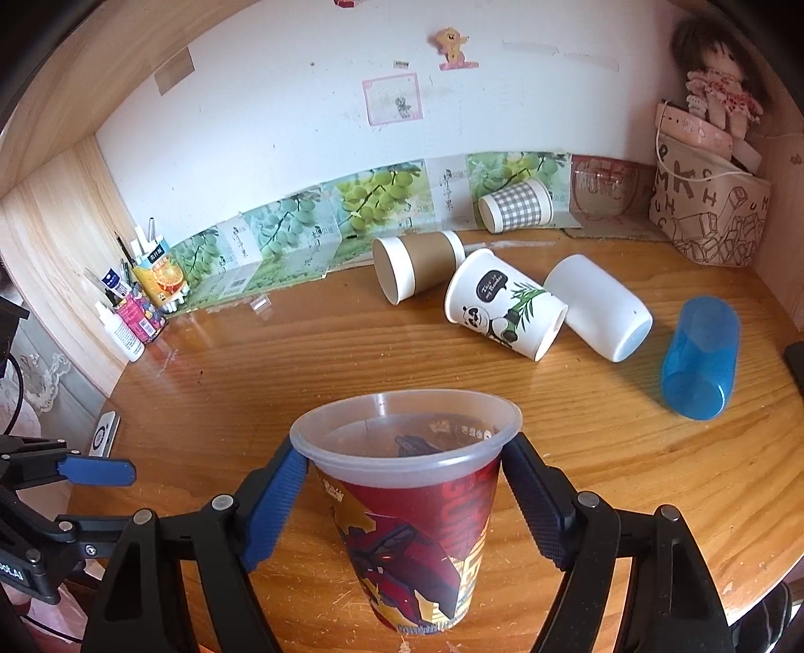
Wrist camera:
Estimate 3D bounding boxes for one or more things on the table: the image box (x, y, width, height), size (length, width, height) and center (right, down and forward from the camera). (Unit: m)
- panda paper cup: [445, 249, 123, 112], [0.088, 0.049, 0.067], [0.083, -0.008, 0.238] m

